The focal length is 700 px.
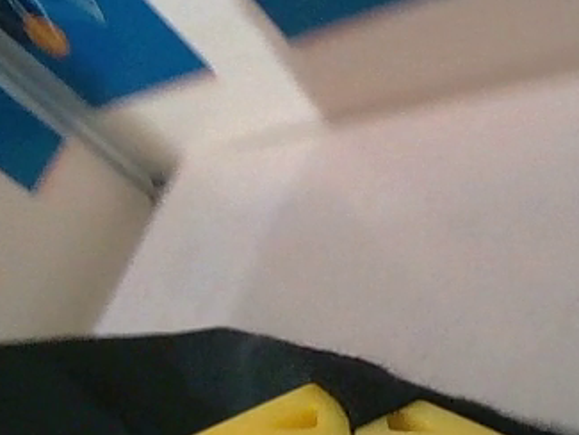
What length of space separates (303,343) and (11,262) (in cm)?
46.4

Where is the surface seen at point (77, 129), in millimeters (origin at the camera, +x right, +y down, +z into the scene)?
(-303, -128, 1025)

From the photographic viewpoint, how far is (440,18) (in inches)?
26.58

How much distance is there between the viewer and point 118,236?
3.534ft

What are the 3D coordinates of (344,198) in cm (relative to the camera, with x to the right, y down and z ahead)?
(6.2, -2.1, 77.2)

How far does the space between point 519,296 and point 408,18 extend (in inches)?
11.94

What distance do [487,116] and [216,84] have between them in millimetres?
350

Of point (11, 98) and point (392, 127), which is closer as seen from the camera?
point (392, 127)

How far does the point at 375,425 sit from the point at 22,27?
941 millimetres

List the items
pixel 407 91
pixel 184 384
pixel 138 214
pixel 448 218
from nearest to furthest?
pixel 184 384
pixel 448 218
pixel 407 91
pixel 138 214

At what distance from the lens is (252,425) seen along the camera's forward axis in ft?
0.261

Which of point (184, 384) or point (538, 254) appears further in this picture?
point (538, 254)

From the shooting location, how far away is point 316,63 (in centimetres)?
79.0

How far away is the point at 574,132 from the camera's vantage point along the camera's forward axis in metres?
0.620

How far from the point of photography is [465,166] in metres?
0.682

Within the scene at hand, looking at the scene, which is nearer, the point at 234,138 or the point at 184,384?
the point at 184,384

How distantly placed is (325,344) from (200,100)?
1.322ft

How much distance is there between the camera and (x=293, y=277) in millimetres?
750

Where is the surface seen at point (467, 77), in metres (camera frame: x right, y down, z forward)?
(0.191, -0.150, 0.731)

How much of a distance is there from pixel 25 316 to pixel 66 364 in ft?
2.803

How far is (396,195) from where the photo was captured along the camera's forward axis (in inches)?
28.42

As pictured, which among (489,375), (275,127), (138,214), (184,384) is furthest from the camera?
(138,214)

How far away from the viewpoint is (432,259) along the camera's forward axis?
642 mm
